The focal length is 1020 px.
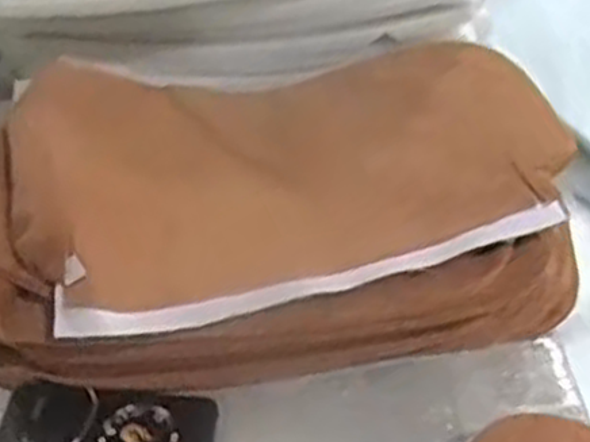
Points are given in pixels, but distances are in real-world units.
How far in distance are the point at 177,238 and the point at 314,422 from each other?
18.6 centimetres

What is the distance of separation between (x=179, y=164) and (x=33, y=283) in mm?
179

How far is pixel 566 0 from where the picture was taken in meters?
1.414

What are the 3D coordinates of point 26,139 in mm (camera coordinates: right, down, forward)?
(-205, -61, 774)

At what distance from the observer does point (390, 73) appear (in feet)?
2.901

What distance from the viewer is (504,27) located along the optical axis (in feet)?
4.769

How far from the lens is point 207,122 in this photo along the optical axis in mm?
886

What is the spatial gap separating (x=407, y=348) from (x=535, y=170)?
0.167m

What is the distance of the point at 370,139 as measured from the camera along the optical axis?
2.811ft

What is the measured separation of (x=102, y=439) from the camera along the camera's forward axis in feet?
2.475

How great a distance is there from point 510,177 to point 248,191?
0.696ft

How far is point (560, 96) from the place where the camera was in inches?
55.83

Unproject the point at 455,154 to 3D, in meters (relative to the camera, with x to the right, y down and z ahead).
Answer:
(0.128, -0.052, 0.825)

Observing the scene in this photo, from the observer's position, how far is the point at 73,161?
79.4 cm

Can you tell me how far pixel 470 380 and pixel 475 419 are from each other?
0.102 ft

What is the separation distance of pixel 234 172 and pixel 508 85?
23.4 centimetres

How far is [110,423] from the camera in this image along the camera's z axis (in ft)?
2.510

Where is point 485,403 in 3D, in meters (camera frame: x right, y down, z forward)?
(0.147, 0.142, 0.783)
